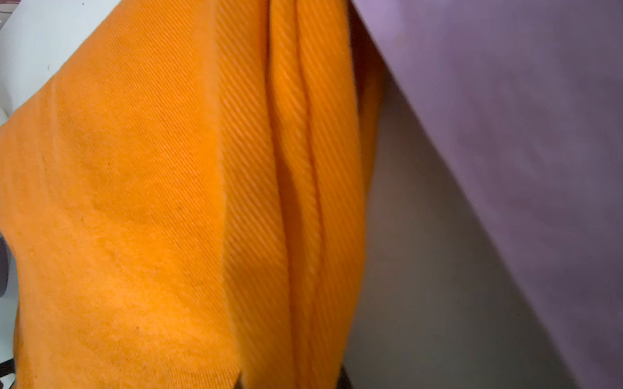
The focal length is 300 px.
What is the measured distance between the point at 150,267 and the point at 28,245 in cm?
12.5

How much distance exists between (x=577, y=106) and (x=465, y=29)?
27mm

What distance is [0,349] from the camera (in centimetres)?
25.4

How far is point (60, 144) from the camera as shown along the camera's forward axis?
0.135 meters

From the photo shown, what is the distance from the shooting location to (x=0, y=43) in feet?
0.884

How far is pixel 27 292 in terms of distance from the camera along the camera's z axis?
0.169 metres

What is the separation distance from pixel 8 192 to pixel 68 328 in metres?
0.116

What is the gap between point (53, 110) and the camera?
0.143 m

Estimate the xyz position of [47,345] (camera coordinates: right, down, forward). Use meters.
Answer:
(-0.141, 0.075, 0.152)

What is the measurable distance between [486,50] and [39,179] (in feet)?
0.679

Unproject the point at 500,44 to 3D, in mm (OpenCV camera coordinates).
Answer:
(41, -31, 69)

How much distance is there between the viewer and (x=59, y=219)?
138 mm

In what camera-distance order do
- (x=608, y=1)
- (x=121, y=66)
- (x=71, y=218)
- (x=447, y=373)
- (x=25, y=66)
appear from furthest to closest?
(x=25, y=66)
(x=71, y=218)
(x=121, y=66)
(x=447, y=373)
(x=608, y=1)

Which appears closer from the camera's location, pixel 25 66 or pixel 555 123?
pixel 555 123

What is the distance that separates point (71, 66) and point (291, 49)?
138 mm

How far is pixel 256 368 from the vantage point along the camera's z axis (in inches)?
2.23

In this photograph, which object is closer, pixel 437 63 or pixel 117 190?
pixel 437 63

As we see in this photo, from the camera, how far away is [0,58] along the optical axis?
268mm

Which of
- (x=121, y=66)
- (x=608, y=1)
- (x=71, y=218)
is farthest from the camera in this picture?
(x=71, y=218)

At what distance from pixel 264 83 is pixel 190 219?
0.052 metres

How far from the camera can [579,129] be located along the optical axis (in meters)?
0.066

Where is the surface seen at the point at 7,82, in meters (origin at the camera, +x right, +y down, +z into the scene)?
(-0.285, -0.098, 0.255)
